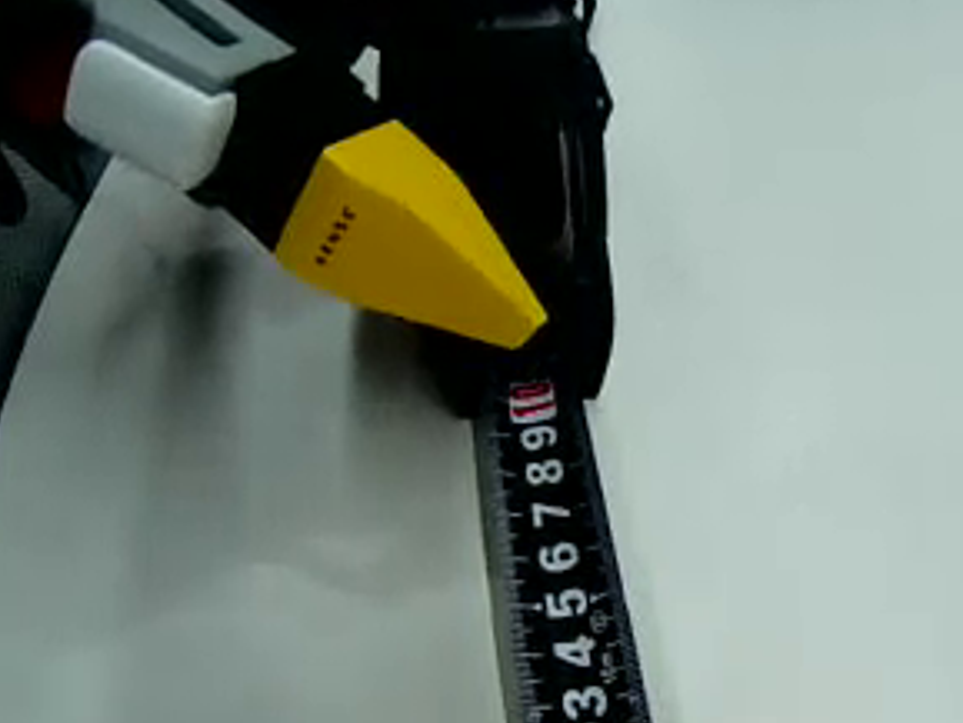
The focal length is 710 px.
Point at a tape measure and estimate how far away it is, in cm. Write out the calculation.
Position in the image: (574, 681)
Endpoints: (501, 637), (629, 611)
Size in pixels = √((629 − 501)² + (637 − 611)²) = 131 px
True size ≈ 2.4 cm
Depth = focal length × true size ÷ size in pixels = 710 × 2.4 ÷ 131 = 13.0 cm
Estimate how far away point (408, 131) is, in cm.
11.4
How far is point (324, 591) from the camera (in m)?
0.149
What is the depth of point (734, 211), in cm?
20.4
